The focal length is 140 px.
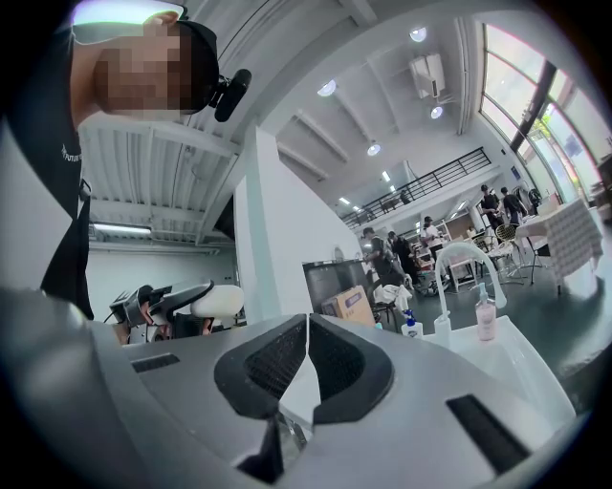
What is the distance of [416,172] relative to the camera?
15.043 ft

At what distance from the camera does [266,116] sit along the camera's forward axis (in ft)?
3.550

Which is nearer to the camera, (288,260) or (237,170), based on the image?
(288,260)

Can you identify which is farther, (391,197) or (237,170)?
(391,197)

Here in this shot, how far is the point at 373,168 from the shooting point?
17.798ft

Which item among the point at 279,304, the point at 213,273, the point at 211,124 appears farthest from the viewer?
the point at 213,273

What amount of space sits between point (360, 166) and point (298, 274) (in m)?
6.515

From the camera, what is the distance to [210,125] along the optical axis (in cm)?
112.8

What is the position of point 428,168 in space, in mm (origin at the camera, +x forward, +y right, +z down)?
(4219, 4726, -2965)

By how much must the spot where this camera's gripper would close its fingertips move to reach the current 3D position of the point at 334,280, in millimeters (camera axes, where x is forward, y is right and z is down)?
(1339, 290, 309)

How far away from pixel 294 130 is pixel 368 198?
13.772ft

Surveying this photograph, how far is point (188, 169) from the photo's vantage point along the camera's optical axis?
1.511m

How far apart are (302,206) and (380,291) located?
2.148m

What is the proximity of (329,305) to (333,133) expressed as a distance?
5.956 metres

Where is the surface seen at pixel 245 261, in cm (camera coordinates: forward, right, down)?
(163.1, -72.5, 19.2)

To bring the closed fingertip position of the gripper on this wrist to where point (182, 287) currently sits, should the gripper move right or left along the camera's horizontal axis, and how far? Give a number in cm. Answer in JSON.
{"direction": "left", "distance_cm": 17.7}

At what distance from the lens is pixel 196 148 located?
1298 mm

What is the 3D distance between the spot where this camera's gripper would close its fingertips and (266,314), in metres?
0.813

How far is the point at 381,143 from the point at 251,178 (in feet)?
21.287

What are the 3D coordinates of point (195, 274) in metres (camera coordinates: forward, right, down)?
(3.219, -2.914, 0.777)

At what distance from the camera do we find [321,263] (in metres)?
1.320

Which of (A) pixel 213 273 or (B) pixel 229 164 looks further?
(A) pixel 213 273

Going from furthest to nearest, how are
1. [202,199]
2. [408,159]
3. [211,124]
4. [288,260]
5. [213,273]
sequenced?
[408,159] > [213,273] > [202,199] > [211,124] > [288,260]

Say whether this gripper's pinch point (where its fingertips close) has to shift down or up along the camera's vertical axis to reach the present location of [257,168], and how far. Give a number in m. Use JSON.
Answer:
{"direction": "up", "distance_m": 0.625}

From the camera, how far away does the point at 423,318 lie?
1415 millimetres

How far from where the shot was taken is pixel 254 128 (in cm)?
113.8

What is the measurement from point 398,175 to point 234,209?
631.6 cm
